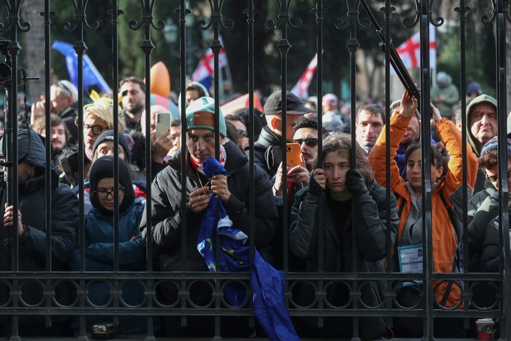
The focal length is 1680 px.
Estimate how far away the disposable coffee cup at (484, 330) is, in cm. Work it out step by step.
Edges: (485, 318), (485, 340)
Physical size ≈ 12.4 cm
Size in pixels = 340 - 318 = 22 px
Depth = focal length * physical size / size in pixels = 1680 * 12.4 / 22 = 946.9 cm
